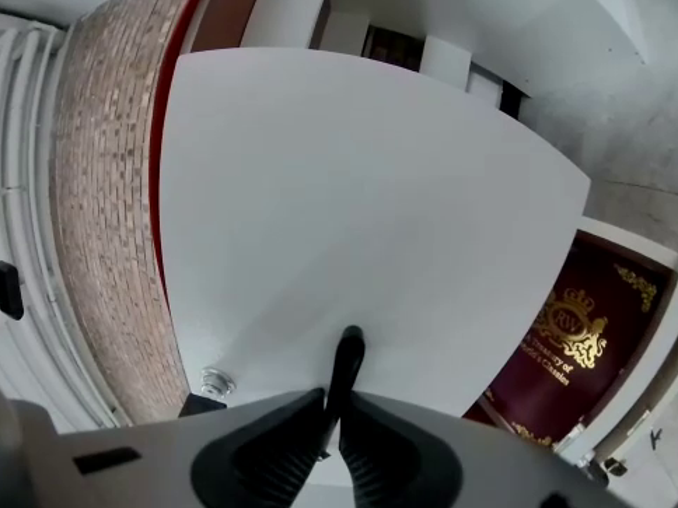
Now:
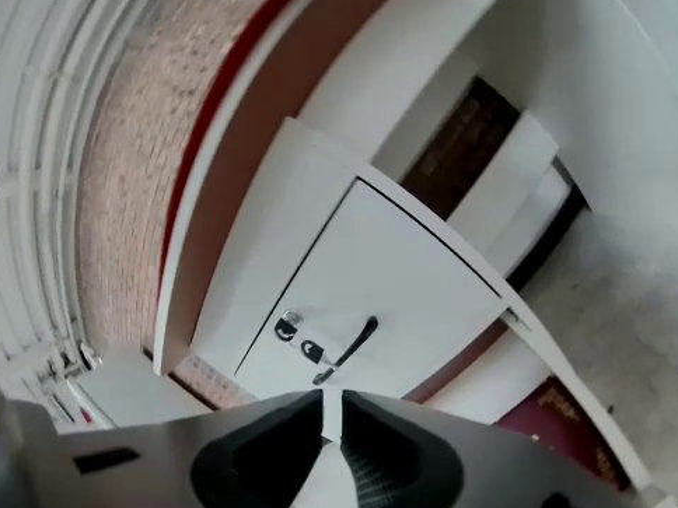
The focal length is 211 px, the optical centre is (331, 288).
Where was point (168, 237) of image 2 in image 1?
[158, 240]
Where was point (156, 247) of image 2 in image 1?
[157, 303]
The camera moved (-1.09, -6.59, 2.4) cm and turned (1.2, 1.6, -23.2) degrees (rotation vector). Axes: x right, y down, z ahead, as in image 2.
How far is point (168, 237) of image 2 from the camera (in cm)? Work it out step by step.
In image 1: (158, 240)
Lens distortion: too large to triangulate
Estimated depth ≈ 14.3 cm
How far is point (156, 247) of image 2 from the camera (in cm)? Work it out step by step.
In image 1: (157, 303)
Lens distortion: too large to triangulate
Estimated depth ≈ 92.3 cm
